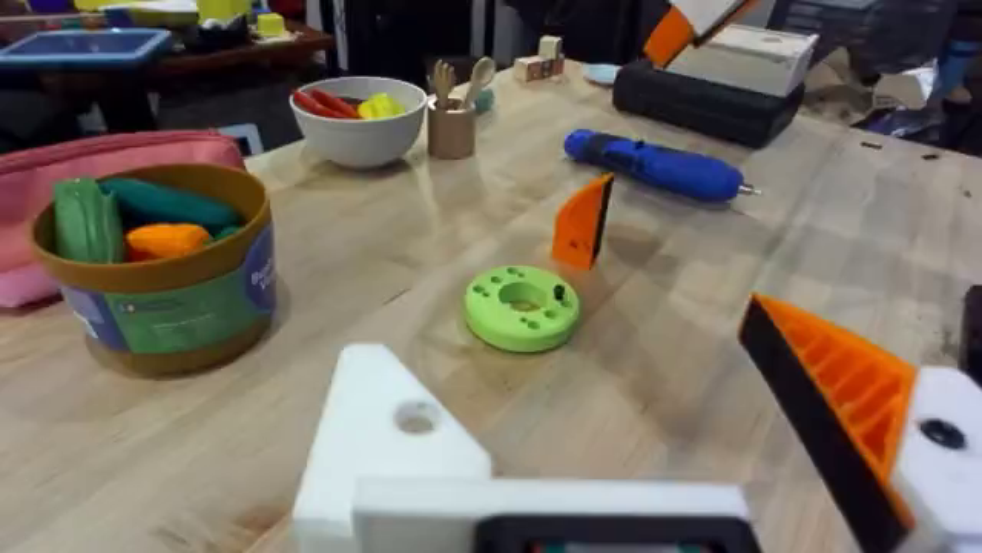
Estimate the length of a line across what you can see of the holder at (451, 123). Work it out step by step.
Physical size ~ 7.0 cm
Opposite edges: (451, 99), (451, 158)
Size in the image = 158 - 99 = 59 px
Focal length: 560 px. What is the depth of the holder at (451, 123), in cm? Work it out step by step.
Depth = focal length * physical size / size in the image = 560 * 7.0 / 59 = 66.4 cm
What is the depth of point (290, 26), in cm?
160.6
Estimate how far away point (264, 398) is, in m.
0.369
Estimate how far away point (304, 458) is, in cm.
33.3
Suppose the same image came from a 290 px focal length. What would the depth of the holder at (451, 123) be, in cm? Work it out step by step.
Depth = focal length * physical size / size in the image = 290 * 7.0 / 59 = 34.4 cm
